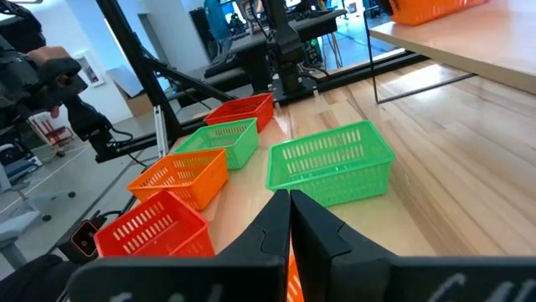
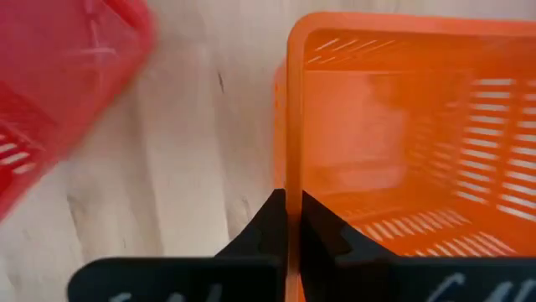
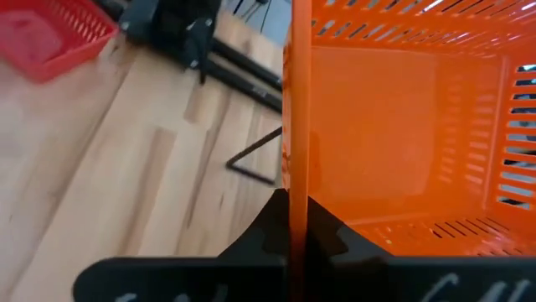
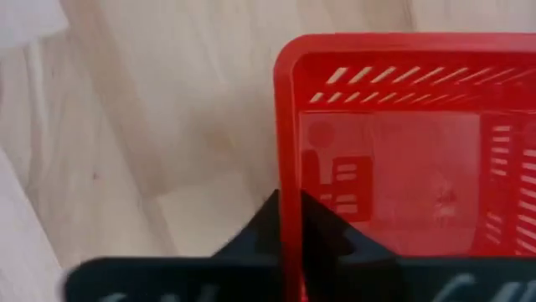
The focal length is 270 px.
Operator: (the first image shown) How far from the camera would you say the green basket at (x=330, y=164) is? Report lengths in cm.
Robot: It's 40.8 centimetres away.
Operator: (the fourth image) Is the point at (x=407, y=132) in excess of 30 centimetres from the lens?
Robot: no
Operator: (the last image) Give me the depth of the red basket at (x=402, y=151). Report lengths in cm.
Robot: Estimated at 12.3 centimetres.
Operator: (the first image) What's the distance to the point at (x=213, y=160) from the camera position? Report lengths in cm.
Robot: I'd estimate 43.1 centimetres.
